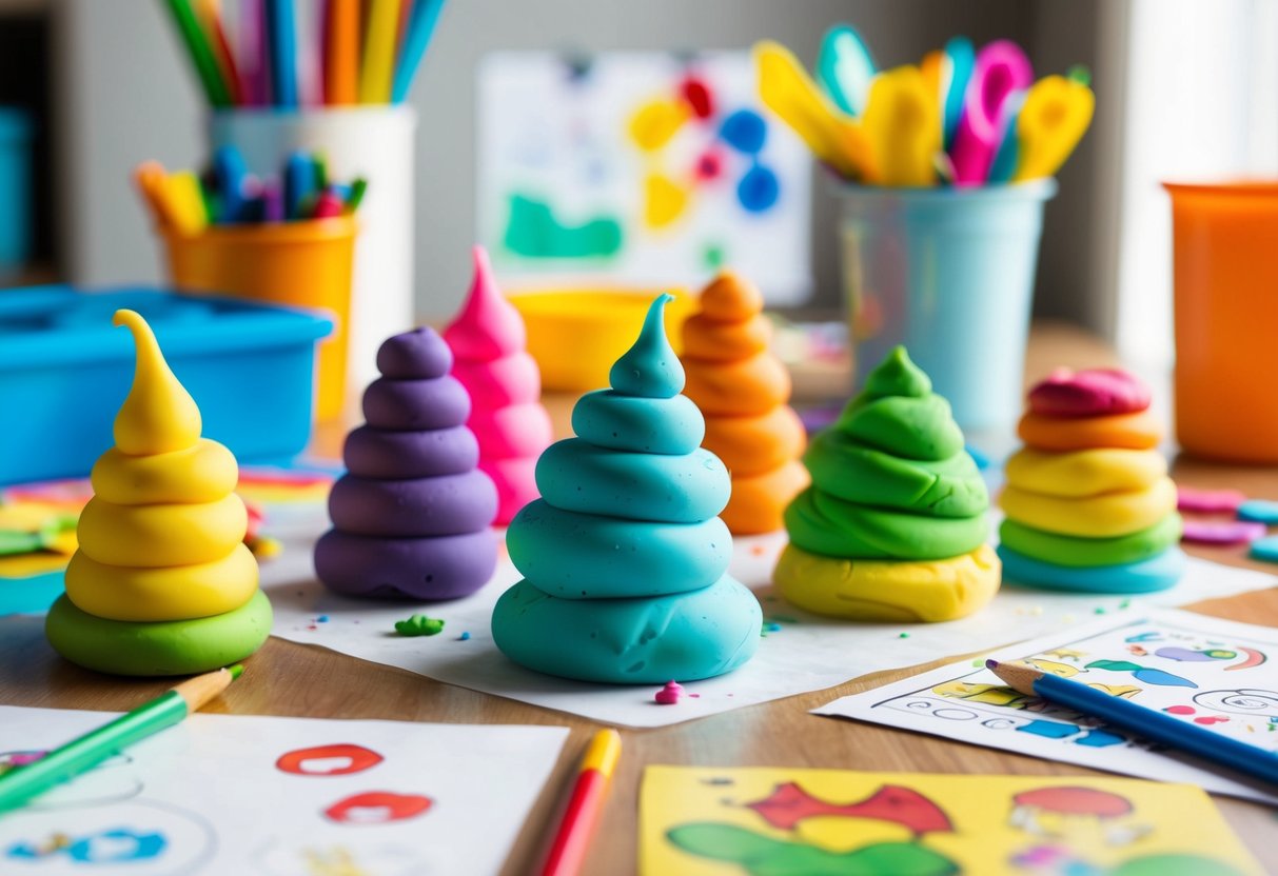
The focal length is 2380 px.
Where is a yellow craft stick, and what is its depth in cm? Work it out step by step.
Position in the image: (811, 113)
Endpoints: (754, 46), (871, 180)
Size in pixels = sqrt((871 - 754)^2 + (180 - 46)^2) = 178 px
Real size ≈ 7.0 cm
Depth = focal length * real size / size in pixels = 2380 * 7.0 / 178 = 93.6 cm
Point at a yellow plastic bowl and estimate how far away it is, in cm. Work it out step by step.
Position in the image: (591, 331)
Endpoints: (528, 343), (695, 307)
Size in pixels = sqrt((695 - 528)^2 + (343 - 307)^2) = 171 px
Real size ≈ 7.2 cm
Depth = focal length * real size / size in pixels = 2380 * 7.2 / 171 = 100.2 cm
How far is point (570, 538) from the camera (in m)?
0.68
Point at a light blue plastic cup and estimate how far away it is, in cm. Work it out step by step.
Position in the image: (946, 286)
Endpoints: (910, 190), (997, 426)
Size in pixels = sqrt((997 - 910)^2 + (426 - 190)^2) = 252 px
Real size ≈ 10.2 cm
Depth = focal length * real size / size in pixels = 2380 * 10.2 / 252 = 96.3 cm
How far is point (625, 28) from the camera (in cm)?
127.2
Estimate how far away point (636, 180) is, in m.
1.28
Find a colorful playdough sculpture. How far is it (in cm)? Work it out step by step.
Position in the image: (630, 540)
Endpoints: (615, 682), (661, 295)
Size in pixels = sqrt((661 - 615)^2 + (682 - 295)^2) = 390 px
Real size ≈ 11.2 cm
Depth = focal length * real size / size in pixels = 2380 * 11.2 / 390 = 68.3 cm
